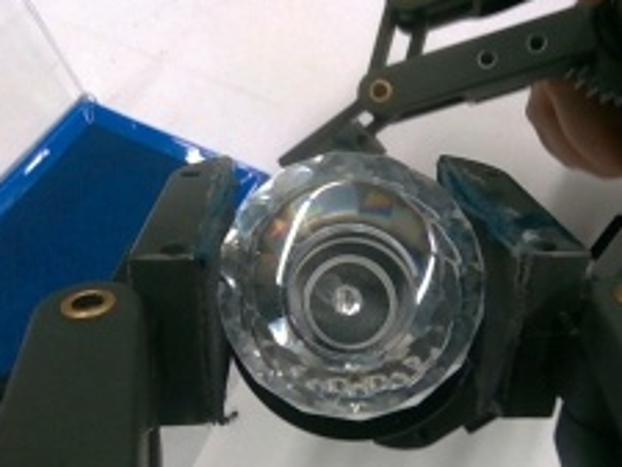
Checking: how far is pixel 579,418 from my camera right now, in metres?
0.077 metres from the camera.
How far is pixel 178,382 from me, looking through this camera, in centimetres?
Roughly 8.4 centimetres.
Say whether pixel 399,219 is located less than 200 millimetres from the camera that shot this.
yes
